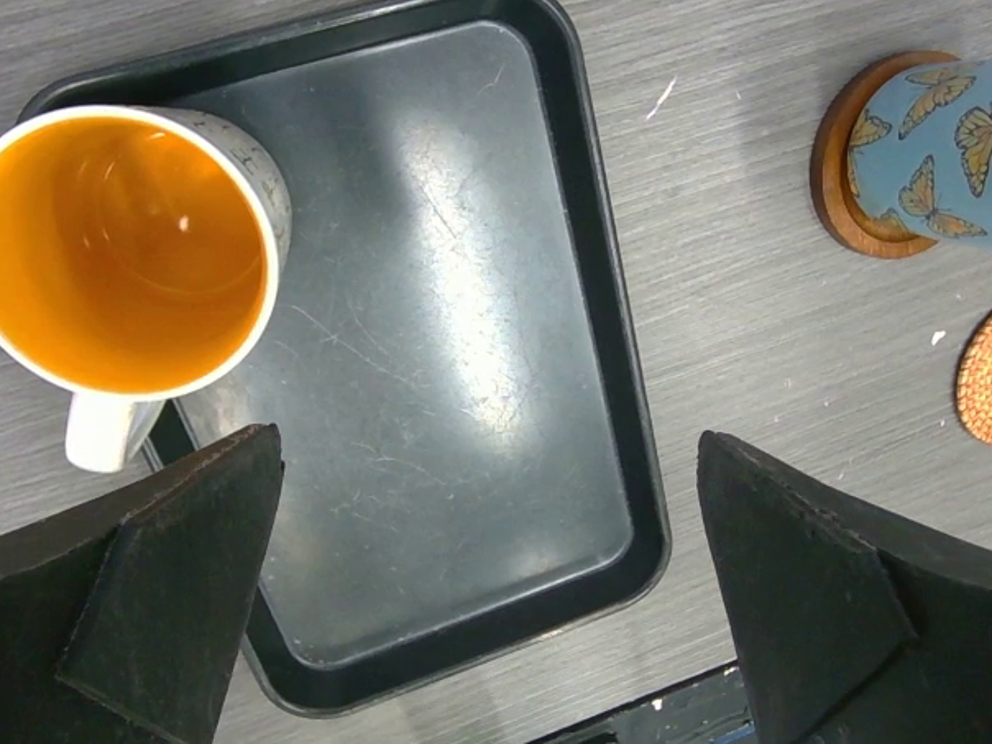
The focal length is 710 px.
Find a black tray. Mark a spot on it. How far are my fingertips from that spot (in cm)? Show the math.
Where the fingertips would meet: pixel (486, 439), depth ≈ 14.9 cm
Black tray: pixel (439, 370), depth ≈ 37.0 cm
Ahead = object depth - fingertip depth = 37.0 - 14.9 = 22.1 cm
Right of the fingertips ≈ -2.8 cm
Down from the fingertips ≈ -1.0 cm
Total distance = √(ahead² + right² + down²) = √(22.1² + (-2.8)² + (-1.0)²) = 22.3 cm
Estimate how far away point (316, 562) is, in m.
0.389
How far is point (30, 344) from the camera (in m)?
0.213
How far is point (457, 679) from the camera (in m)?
0.439
